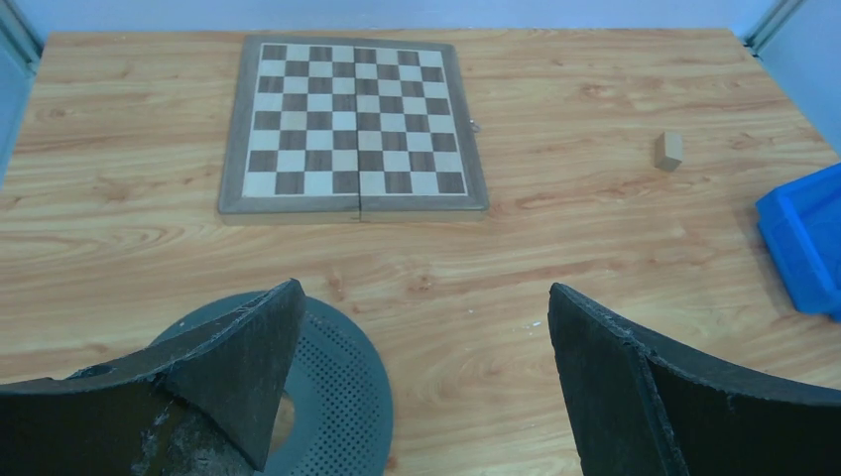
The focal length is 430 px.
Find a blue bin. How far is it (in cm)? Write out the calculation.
Position in the image: (798, 208)
Edge pixels: (798, 179), (798, 309)
Apparent size = 309 - 179 = 130 px
Real size ≈ 15.2 cm
Depth = focal length * real size / apparent size = 430 * 15.2 / 130 = 50.3 cm
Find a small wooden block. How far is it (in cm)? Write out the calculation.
Position in the image: (669, 143)
Edge pixels: (668, 132), (668, 171)
Apparent size = 171 - 132 = 39 px
Real size ≈ 5.5 cm
Depth = focal length * real size / apparent size = 430 * 5.5 / 39 = 60.6 cm
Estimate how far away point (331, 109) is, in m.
0.52
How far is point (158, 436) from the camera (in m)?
0.07
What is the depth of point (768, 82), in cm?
72.9
